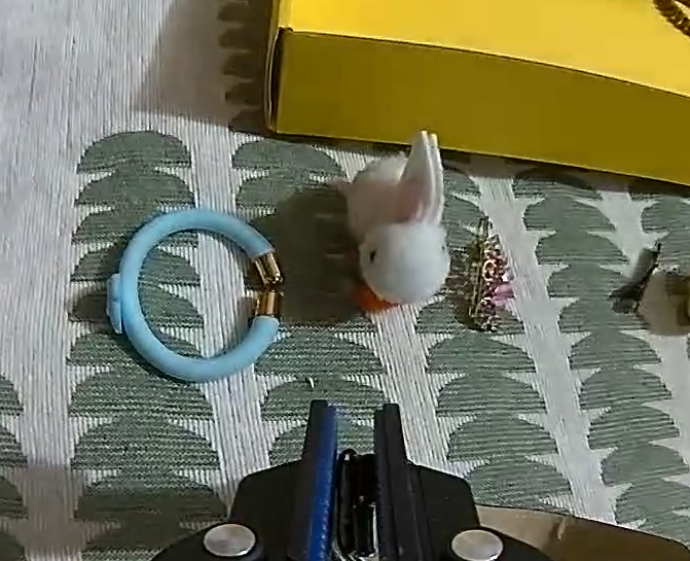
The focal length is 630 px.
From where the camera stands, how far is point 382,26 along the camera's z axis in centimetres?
29.3

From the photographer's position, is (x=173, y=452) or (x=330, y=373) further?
(x=330, y=373)

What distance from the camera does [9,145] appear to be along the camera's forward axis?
234 millimetres

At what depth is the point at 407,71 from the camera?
22.4 centimetres

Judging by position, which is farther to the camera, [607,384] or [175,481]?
[607,384]

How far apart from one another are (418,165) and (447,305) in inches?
2.69

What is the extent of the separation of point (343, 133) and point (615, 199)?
13.7 centimetres

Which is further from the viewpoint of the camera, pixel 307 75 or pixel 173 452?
pixel 307 75

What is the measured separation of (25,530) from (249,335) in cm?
9.9

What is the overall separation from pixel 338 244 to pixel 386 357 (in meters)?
0.047

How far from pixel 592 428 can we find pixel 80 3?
0.301 meters

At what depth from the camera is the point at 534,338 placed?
248 mm

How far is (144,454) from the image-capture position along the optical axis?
0.615ft

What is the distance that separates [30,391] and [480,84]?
0.639 feet

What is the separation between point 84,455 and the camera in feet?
0.598

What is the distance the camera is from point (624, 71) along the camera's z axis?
31.2 cm

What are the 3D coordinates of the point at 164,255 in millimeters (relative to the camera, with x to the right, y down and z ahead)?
(-65, -9, 224)

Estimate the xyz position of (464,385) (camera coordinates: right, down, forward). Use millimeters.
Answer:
(44, 39, 232)

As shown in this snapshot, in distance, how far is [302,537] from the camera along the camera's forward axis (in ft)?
0.263

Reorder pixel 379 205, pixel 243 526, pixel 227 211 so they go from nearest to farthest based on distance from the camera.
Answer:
pixel 243 526
pixel 379 205
pixel 227 211

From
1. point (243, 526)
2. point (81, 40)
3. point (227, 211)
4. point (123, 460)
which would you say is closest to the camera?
point (243, 526)

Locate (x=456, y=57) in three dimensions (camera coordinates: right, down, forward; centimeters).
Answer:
(4.0, -8.1, 21.8)

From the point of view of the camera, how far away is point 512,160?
28.6 cm
